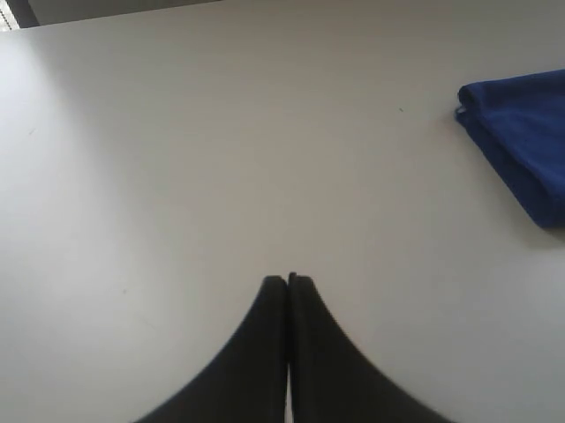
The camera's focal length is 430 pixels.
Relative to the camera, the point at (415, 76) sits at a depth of 16.9 in.
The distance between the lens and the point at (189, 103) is 16.9 in.
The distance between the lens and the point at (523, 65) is 16.6 in.
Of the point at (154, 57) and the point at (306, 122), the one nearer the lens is the point at (306, 122).
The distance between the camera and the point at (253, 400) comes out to 2.5 in.
